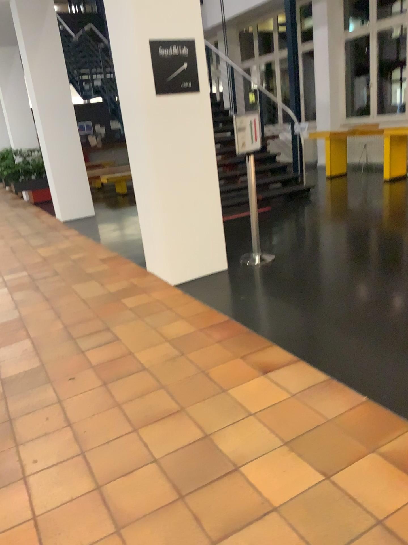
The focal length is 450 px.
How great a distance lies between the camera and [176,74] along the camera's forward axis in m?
3.60

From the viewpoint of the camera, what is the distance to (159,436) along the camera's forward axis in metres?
2.07

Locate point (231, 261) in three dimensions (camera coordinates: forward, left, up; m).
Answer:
(4.11, -0.26, 0.04)

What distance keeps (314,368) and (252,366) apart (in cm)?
34

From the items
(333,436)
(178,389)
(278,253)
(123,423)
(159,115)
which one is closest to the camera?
(333,436)

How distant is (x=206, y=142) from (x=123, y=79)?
0.85 meters

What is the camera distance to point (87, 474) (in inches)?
74.0

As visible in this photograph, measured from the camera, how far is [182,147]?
3.78 metres

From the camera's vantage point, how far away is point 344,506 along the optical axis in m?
1.56

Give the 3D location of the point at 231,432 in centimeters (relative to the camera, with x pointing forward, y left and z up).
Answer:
(204, -13, -75)

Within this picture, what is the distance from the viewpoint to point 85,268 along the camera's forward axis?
4.70 metres

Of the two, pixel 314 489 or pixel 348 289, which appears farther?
pixel 348 289

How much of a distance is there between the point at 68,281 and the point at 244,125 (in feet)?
7.28

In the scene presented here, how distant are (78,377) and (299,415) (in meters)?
1.32

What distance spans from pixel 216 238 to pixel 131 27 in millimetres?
1850

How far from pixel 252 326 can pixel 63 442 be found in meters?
1.44

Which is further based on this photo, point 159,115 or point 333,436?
point 159,115

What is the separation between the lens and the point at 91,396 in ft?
8.03

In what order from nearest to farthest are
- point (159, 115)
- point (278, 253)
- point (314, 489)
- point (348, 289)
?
point (314, 489)
point (348, 289)
point (159, 115)
point (278, 253)

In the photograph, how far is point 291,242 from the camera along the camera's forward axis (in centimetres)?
431

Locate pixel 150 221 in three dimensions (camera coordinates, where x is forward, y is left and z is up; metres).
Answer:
(4.06, 0.47, 0.41)

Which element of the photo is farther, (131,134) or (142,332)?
(131,134)

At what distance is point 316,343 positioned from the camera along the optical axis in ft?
8.96
